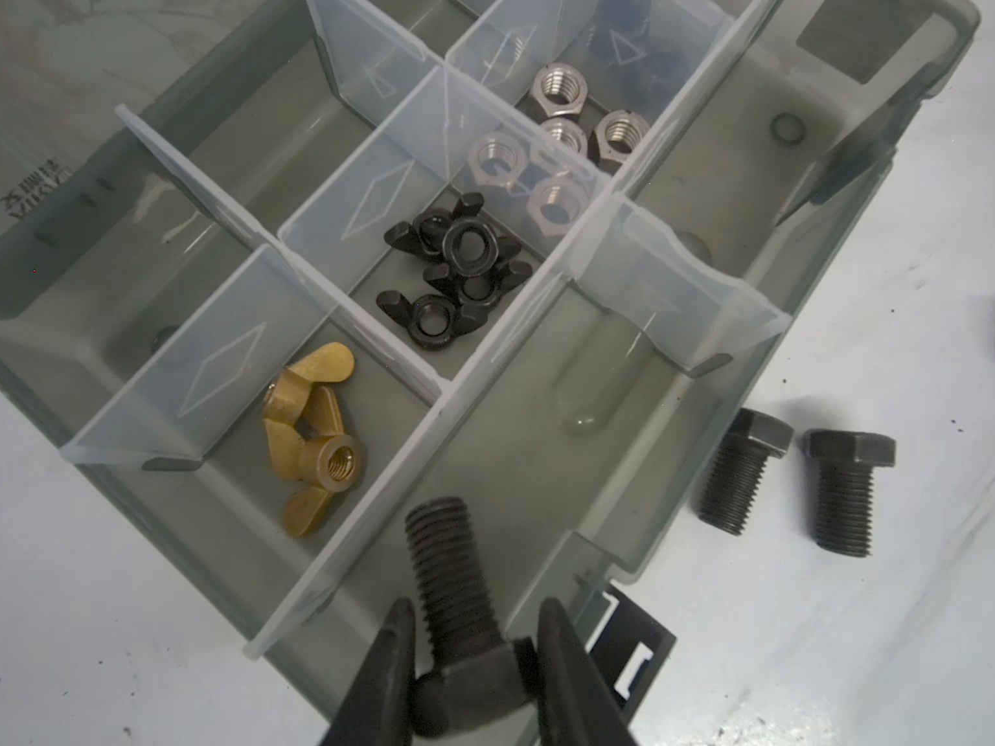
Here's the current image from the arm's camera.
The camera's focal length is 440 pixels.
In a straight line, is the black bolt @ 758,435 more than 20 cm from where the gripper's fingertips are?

Nope

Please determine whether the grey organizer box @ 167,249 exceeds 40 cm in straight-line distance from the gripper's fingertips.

Nope

